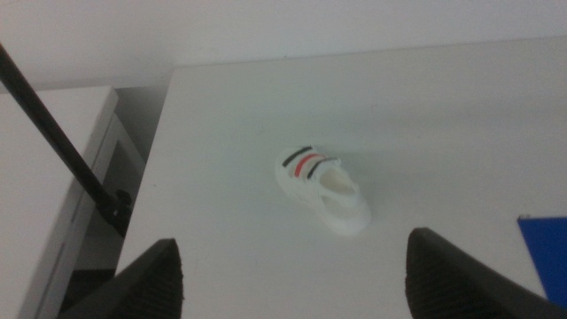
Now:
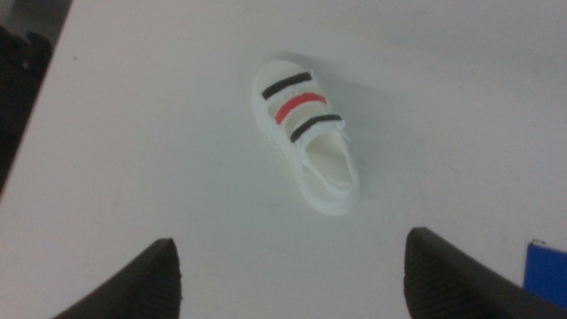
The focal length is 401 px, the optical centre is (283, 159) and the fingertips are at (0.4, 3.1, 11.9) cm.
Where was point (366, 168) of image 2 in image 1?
[371, 201]
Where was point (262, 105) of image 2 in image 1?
[284, 172]
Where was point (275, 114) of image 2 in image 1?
[293, 173]
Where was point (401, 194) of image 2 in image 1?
[403, 211]
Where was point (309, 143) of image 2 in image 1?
[321, 177]
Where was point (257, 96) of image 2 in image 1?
[279, 168]
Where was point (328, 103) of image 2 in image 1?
[326, 156]
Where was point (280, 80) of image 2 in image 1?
[291, 154]
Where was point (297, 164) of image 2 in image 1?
[317, 198]
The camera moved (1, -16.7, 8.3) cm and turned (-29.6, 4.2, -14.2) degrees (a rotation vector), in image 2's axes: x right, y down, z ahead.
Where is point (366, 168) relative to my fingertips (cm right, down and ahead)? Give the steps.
Match in image 1: (371, 201)
Lens distortion: small
Corrected for the turn = (371, 201) rotated by (29.6, -4.2, 14.2) degrees = (359, 6)
Shift in y = 6 - 168 = -162 px
Pixels from centre = 6 - 159 = -153 px
Depth = (focal length * move down - pixels from centre * move ahead) / shift = (401 * (-16.7) - (-153) * 8.3) / (-162) = (-6696.7 - (-1269.9)) / (-162) = -5426.8 / (-162) = 33.5 cm
Right of the camera = (x - centre x) * depth / focal length = (366 - 283) * 33.5 / 401 = 6.9 cm
Down from the camera = (y - centre y) * depth / focal length = (168 - 159) * 33.5 / 401 = 0.8 cm
From the fingertips = (right, down, depth) - fingertips = (6.9, 0.8, 33.5) - (0.4, 3.1, 11.9) = (6.5, -2.3, 21.6) cm
If I closed now, would that point be between the fingertips? no
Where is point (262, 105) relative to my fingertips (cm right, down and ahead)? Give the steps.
Match in image 1: (284, 172)
Lens distortion: small
Corrected for the turn = (284, 172) rotated by (29.6, -4.2, 14.2) degrees = (277, -54)
Shift in y = -54 - 105 = -159 px
Pixels from centre = -54 - 159 = -213 px
Depth = (focal length * move down - pixels from centre * move ahead) / shift = (401 * (-16.7) - (-213) * 8.3) / (-159) = (-6696.7 - (-1767.9)) / (-159) = -4928.8 / (-159) = 31.0 cm
Right of the camera = (x - centre x) * depth / focal length = (262 - 283) * 31.0 / 401 = -1.6 cm
Down from the camera = (y - centre y) * depth / focal length = (105 - 159) * 31.0 / 401 = -4.2 cm
From the fingertips = (right, down, depth) - fingertips = (-1.6, -4.2, 31.0) - (0.4, 3.1, 11.9) = (-2.0, -7.3, 19.1) cm
If I closed now, would that point be between the fingertips? no
